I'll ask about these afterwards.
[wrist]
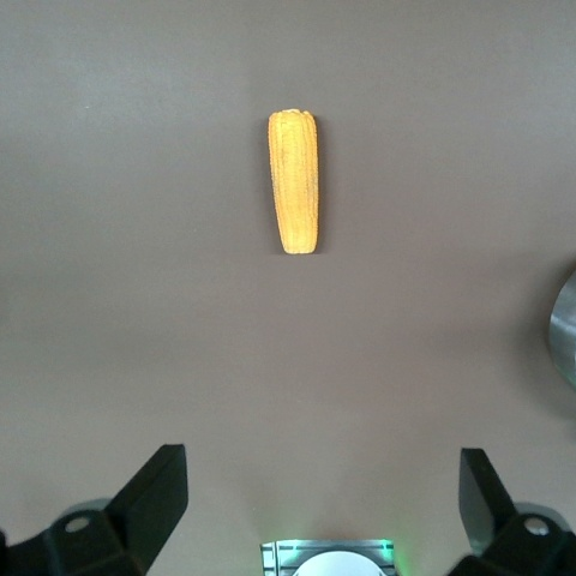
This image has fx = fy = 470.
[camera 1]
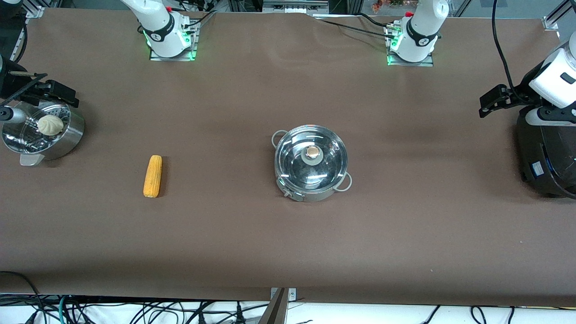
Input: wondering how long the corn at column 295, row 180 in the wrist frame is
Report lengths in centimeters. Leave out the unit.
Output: 15.3
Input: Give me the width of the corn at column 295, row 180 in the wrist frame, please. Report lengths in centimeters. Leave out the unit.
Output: 5.0
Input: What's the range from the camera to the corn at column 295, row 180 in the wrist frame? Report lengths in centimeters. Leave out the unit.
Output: 49.3
